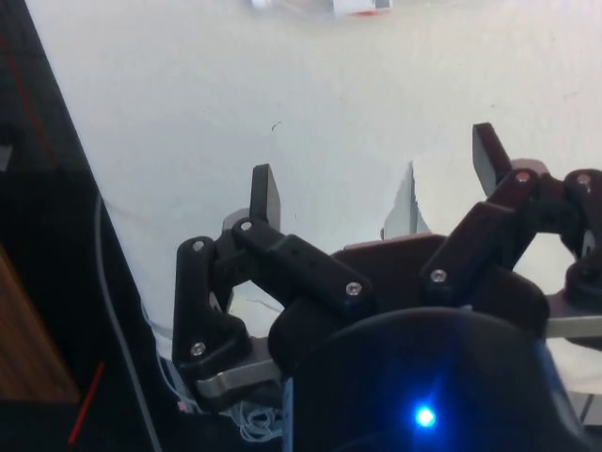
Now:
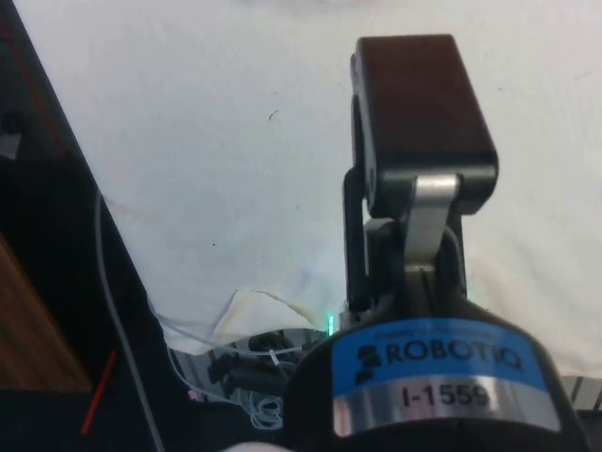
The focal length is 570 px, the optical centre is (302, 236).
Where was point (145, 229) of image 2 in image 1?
[144, 235]
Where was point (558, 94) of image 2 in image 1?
[547, 112]
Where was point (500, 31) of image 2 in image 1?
[495, 51]
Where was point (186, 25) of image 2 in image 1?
[196, 37]
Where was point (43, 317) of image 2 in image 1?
[35, 325]
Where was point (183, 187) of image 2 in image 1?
[185, 195]
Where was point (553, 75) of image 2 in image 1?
[543, 94]
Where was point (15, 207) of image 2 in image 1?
[5, 218]
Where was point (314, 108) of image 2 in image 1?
[316, 120]
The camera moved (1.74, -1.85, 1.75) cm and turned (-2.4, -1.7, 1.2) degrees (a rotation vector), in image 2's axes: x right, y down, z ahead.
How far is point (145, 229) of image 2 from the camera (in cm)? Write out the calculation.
Same point in image 1: (144, 235)
Lens distortion: small
Without the rotation = (144, 235) rotated by (2.4, 1.7, -1.2) degrees = (162, 214)
Parallax in x = 162 - 145 = 17 px
Pixels from centre = 162 - 302 = -140 px
Depth = (focal length × move right - pixels from centre × move ahead) / parallax = (570 × 1.74 - (-140) × 1.75) / 17 = (991.8 - (-245)) / 17 = 1236.8 / 17 = 72.8 cm
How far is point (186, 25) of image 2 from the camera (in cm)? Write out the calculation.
Same point in image 1: (196, 37)
Lens distortion: small
Without the rotation = (196, 37) rotated by (2.4, 1.7, -1.2) degrees = (207, 13)
Parallax in x = 207 - 186 = 21 px
Pixels from centre = 207 - 302 = -95 px
Depth = (focal length × move right - pixels from centre × move ahead) / parallax = (570 × 1.74 - (-95) × 1.75) / 21 = (991.8 - (-166.25)) / 21 = 1158.05 / 21 = 55.1 cm
